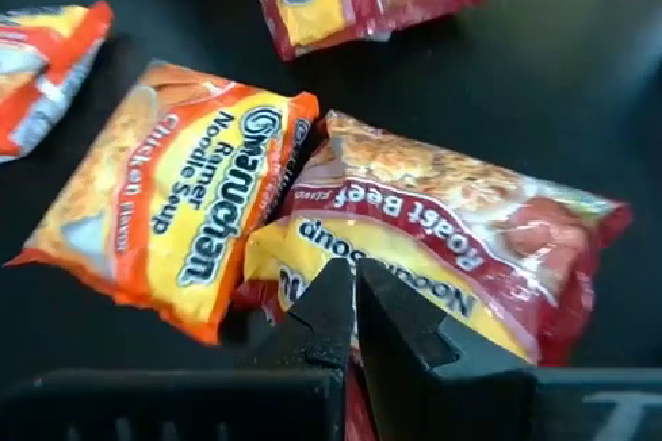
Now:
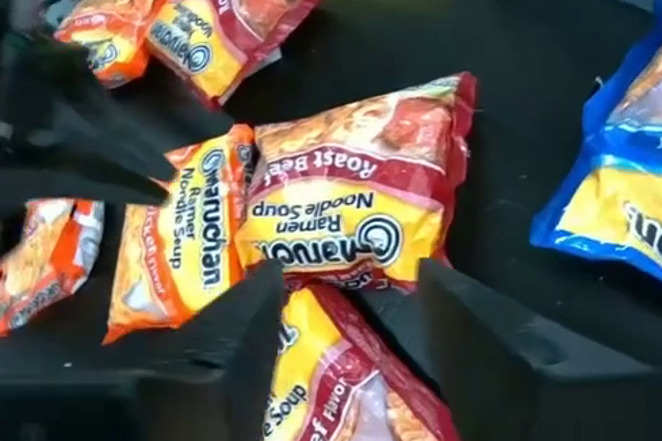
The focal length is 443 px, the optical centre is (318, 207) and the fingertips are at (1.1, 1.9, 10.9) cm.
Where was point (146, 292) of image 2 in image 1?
[101, 238]
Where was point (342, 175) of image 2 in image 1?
[436, 249]
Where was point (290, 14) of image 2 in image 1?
[429, 2]
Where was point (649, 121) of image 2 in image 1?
out of view
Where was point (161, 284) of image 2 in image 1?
[127, 241]
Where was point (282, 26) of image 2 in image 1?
[411, 9]
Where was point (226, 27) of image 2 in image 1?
out of view
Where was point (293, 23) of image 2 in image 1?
[424, 13]
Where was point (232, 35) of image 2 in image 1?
out of view
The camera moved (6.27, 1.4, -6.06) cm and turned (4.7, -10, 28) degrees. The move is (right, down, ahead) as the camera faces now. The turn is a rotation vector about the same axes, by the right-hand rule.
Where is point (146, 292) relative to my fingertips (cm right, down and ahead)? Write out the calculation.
Match in image 1: (101, 238)
Lens distortion: small
Corrected for the turn = (101, 238) rotated by (-4.7, 10, -28) degrees = (230, 347)
Disparity in x = 230 − 146 = 84 px
Pixels from centre = 230 − 318 = -88 px
Depth = (focal length × move right − pixels from centre × move ahead) ÷ disparity = (443 × 6.27 − (-88) × (-6.06)) ÷ 84 = (2777.61 − 533.28) ÷ 84 = 2244.33 ÷ 84 = 26.7 cm
Right of the camera = (x − centre x) × depth ÷ focal length = (146 − 318) × 26.7 ÷ 443 = -10.4 cm
Down from the camera = (y − centre y) × depth ÷ focal length = (292 − 207) × 26.7 ÷ 443 = 5.1 cm
From the fingertips = (right, down, depth) − fingertips = (-10.4, 5.1, 26.7) − (1.1, 1.9, 10.9) = (-11.5, 3.2, 15.8) cm
Between the fingers? no
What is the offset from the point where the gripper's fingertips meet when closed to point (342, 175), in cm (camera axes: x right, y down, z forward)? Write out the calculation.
Match in image 1: (436, 249)
Lens distortion: small
Corrected for the turn = (436, 249) rotated by (-4.7, 10, -28) degrees = (537, 204)
Disparity in x = 537 − 342 = 195 px
Pixels from centre = 537 − 318 = 219 px
Depth = (focal length × move right − pixels from centre × move ahead) ÷ disparity = (443 × 6.27 − 219 × (-6.06)) ÷ 195 = (2777.61 − (-1327.14)) ÷ 195 = 4104.75 ÷ 195 = 21.1 cm
Right of the camera = (x − centre x) × depth ÷ focal length = (342 − 318) × 21.1 ÷ 443 = 1.1 cm
Down from the camera = (y − centre y) × depth ÷ focal length = (175 − 207) × 21.1 ÷ 443 = -1.5 cm
From the fingertips = (right, down, depth) − fingertips = (1.1, -1.5, 21.1) − (1.1, 1.9, 10.9) = (0.0, -3.4, 10.2) cm
Between the fingers? no
